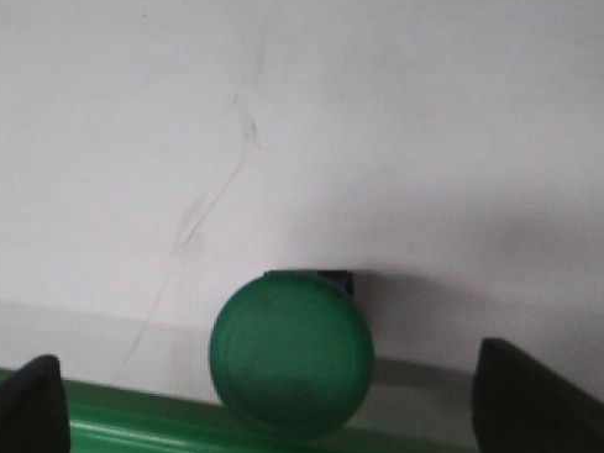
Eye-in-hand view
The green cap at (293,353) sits 14.3cm from the camera.
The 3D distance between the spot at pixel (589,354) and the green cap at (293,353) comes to 12.0cm.
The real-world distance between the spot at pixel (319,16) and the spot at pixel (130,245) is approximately 11.0cm.
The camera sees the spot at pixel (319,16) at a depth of 22.7cm.
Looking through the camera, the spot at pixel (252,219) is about 22.3cm away.
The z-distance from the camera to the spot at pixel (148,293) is 22.2cm.
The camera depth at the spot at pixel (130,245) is 22.5cm.
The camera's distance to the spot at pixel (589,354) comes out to 21.1cm.
